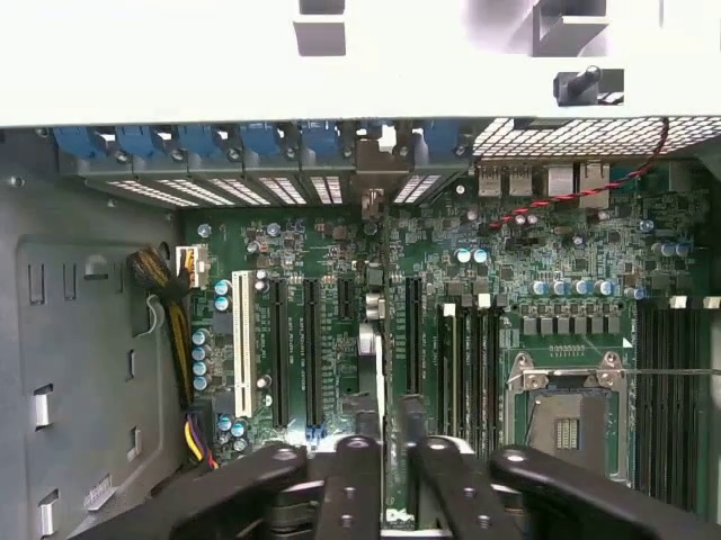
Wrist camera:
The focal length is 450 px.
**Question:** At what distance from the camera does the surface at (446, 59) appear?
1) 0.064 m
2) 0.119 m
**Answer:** 2

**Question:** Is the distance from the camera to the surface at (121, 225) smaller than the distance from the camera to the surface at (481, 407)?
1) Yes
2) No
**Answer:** 1

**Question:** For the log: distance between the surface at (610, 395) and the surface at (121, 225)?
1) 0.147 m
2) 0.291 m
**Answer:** 2

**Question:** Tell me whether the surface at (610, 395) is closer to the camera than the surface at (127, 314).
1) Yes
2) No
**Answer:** 2

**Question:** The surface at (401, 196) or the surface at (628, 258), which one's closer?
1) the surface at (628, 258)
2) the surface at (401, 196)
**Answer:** 2

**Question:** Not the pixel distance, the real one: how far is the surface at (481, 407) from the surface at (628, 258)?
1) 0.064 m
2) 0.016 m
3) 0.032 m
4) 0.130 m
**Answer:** 4

